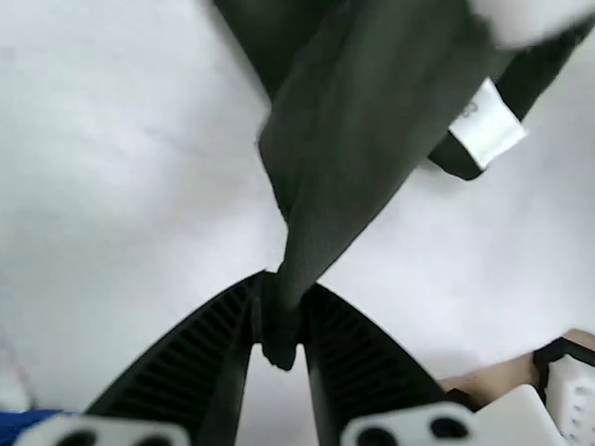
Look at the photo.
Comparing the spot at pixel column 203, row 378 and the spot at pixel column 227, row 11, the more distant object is the spot at pixel column 227, row 11.
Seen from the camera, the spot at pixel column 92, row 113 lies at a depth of 18 cm.
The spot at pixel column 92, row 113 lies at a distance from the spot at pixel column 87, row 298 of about 8 cm.
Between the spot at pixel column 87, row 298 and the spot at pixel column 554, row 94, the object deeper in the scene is the spot at pixel column 87, row 298.
